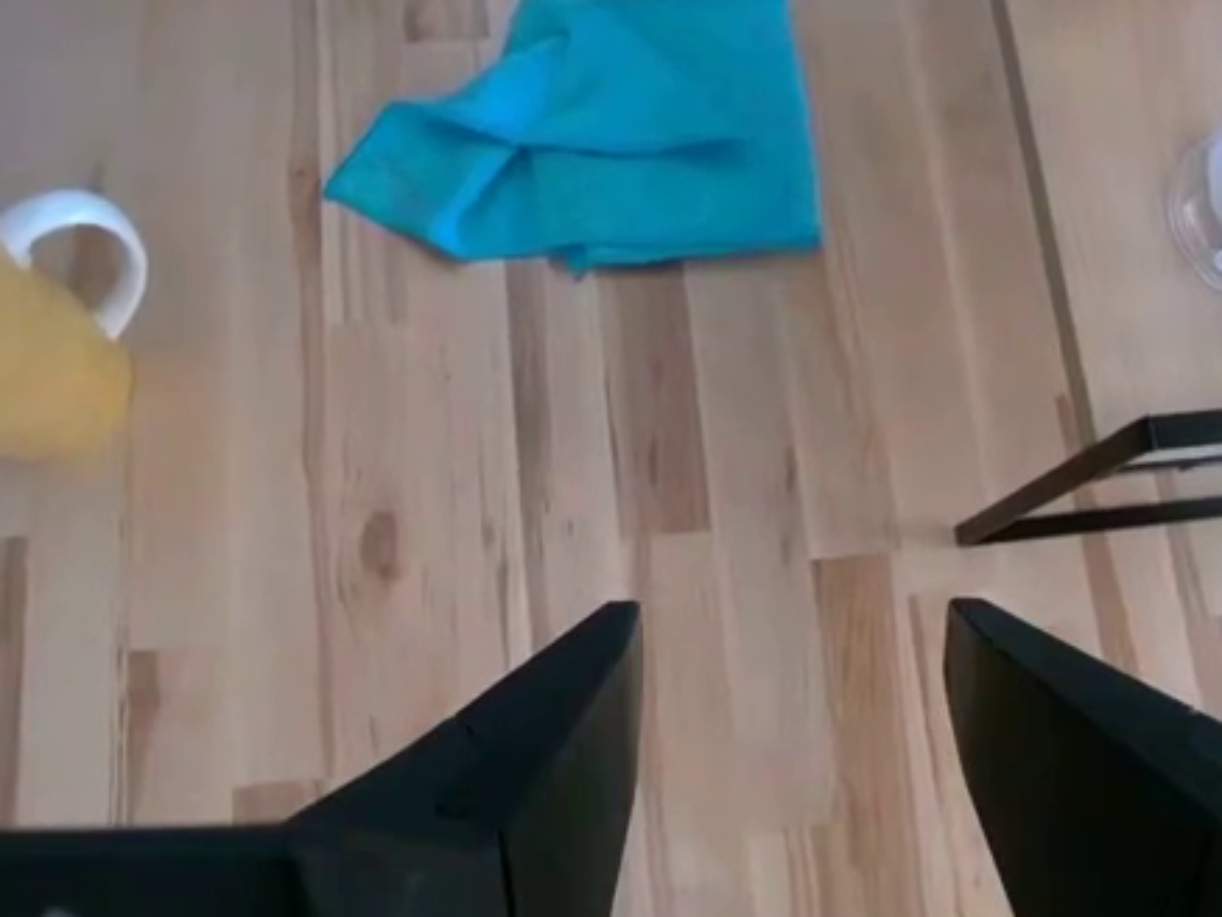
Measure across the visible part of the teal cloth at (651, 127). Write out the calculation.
Physical size: about 22.0 cm
Edges: (368, 135), (807, 123)
Size in pixels = sqrt((807 - 368)^2 + (135 - 123)^2) = 439 px
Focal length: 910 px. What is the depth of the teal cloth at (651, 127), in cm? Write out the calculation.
Depth = focal length * physical size / size in pixels = 910 * 22.0 / 439 = 45.6 cm
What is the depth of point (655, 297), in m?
0.449
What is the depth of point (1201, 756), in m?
0.066
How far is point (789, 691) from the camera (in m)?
0.418
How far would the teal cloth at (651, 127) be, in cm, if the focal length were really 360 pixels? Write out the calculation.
Depth = focal length * physical size / size in pixels = 360 * 22.0 / 439 = 18.0 cm
